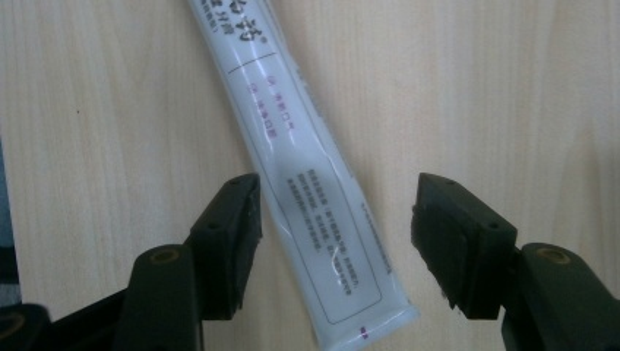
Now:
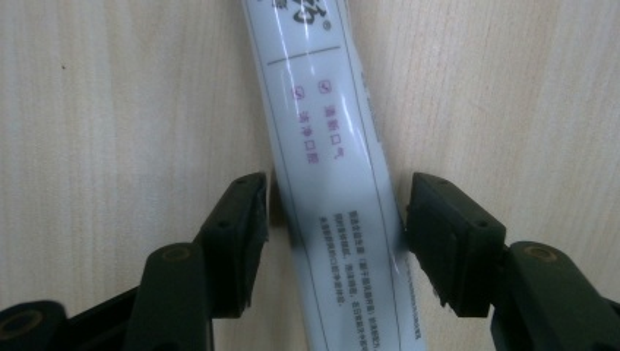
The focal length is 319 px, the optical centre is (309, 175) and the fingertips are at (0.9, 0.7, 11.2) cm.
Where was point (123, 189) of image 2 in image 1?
[133, 198]
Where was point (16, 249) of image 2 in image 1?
[51, 267]
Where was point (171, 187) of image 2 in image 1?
[172, 189]
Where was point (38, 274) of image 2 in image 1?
[70, 285]
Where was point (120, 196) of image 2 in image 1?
[132, 205]
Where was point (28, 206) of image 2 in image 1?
[57, 228]
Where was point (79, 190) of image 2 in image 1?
[98, 206]
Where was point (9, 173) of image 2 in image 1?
[40, 203]
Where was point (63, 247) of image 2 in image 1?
[89, 258]
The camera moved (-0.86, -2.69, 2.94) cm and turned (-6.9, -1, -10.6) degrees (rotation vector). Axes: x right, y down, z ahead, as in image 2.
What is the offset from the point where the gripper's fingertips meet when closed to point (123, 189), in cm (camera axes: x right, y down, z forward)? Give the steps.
In image 1: (133, 198)
Lens distortion: small
With the camera's turn undone = (133, 198) rotated by (6.9, 1, 10.6) degrees = (142, 128)
Shift in y = 128 - 189 = -61 px
Pixels from centre = 128 - 175 = -47 px
Depth = (focal length * move down - pixels from centre * move ahead) / shift = (319 * (-2.69) - (-47) * 2.94) / (-61) = (-858.11 - (-138.18)) / (-61) = -719.93 / (-61) = 11.8 cm
Right of the camera = (x - centre x) * depth / focal length = (123 - 309) * 11.8 / 319 = -6.9 cm
Down from the camera = (y - centre y) * depth / focal length = (189 - 175) * 11.8 / 319 = 0.5 cm
Offset = (right, down, depth) - fingertips = (-6.9, 0.5, 11.8) - (0.9, 0.7, 11.2) = (-7.8, -0.2, 0.6) cm
Between the fingers? no
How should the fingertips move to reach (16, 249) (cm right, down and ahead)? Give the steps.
In image 1: (51, 267)
Lens distortion: small
With the camera's turn undone = (51, 267) rotated by (6.9, 1, 10.6) degrees = (56, 179)
Shift in y = 179 - 249 = -70 px
Pixels from centre = 179 - 175 = 4 px
Depth = (focal length * move down - pixels from centre * move ahead) / shift = (319 * (-2.69) - 4 * 2.94) / (-70) = (-858.11 - 11.76) / (-70) = -869.87 / (-70) = 12.4 cm
Right of the camera = (x - centre x) * depth / focal length = (16 - 309) * 12.4 / 319 = -11.4 cm
Down from the camera = (y - centre y) * depth / focal length = (249 - 175) * 12.4 / 319 = 2.9 cm
Offset = (right, down, depth) - fingertips = (-11.4, 2.9, 12.4) - (0.9, 0.7, 11.2) = (-12.3, 2.2, 1.2) cm
Between the fingers? no
